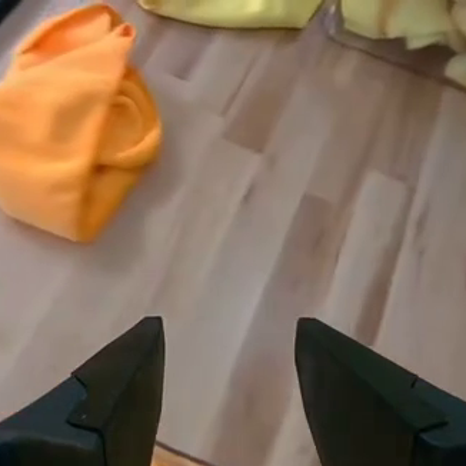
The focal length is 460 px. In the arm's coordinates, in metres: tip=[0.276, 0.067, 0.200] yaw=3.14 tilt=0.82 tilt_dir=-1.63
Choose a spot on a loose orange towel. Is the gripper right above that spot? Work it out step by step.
Loose orange towel: pixel (65, 132)
Spot straight below the gripper: (192, 441)
Offset right in the image ≈ -0.095 m
Offset up in the image ≈ 0.205 m
Image right, in the arm's axes = (cos(yaw), sin(yaw)) = (cos(3.14), sin(3.14)) = (-1.000, 0.002)
Image up, in the arm's axes = (-sin(yaw), cos(yaw)) = (-0.002, -1.000)
Move = offset right × image right + offset up × image up = -0.095 × (-1.000, 0.002) + 0.205 × (-0.002, -1.000) = (0.095, -0.205) m
Target = tip + move = (0.276, 0.067) + (0.095, -0.205) = (0.371, -0.138) m
Distance to move = √(0.095² + (-0.205)²) = 0.226 m
Lined up (within 0.02 m)? 0.226 ≥ 0.02, so no
